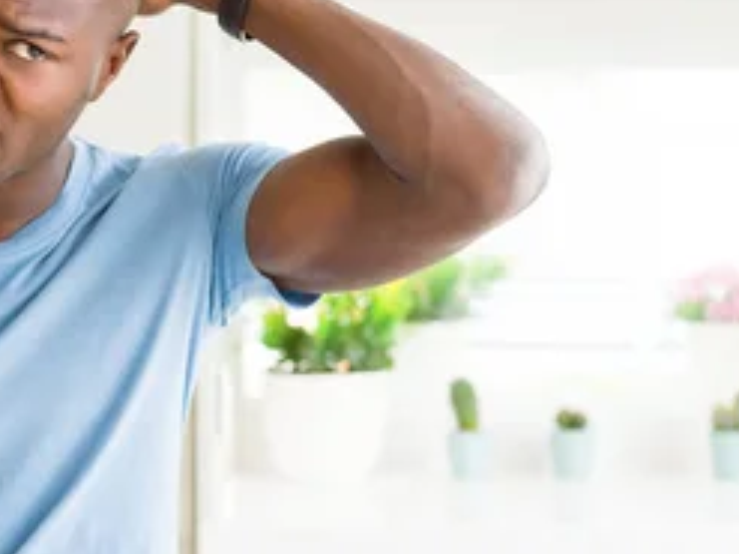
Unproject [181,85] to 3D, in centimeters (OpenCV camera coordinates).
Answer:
(-23, -23, 241)

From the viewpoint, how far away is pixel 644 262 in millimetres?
3157

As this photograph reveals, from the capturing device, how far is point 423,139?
1461 millimetres

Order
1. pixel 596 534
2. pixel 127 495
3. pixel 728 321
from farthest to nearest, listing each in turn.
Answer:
1. pixel 728 321
2. pixel 596 534
3. pixel 127 495

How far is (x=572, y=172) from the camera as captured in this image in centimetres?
313

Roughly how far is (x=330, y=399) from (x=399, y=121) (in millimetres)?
1281

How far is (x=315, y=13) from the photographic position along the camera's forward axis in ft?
4.86

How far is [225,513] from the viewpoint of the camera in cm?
241

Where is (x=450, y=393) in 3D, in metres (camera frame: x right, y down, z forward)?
(0.12, 0.17, 2.94)

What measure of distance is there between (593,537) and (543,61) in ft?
3.03

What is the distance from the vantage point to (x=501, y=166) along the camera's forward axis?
148cm

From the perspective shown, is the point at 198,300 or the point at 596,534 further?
the point at 596,534

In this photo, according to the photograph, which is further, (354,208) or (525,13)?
(525,13)

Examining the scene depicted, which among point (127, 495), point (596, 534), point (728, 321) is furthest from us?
point (728, 321)

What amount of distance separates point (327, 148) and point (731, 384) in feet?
5.30

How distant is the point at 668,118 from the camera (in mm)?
3134

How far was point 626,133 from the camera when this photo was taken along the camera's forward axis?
3.13m

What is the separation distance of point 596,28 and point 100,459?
1.77m

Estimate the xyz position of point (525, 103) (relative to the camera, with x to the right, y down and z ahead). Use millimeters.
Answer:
(239, -268, 3099)

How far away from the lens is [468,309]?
3059 millimetres

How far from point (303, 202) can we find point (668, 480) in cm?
157

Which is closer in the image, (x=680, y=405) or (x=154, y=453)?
(x=154, y=453)

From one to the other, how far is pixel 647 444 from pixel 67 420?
176 cm
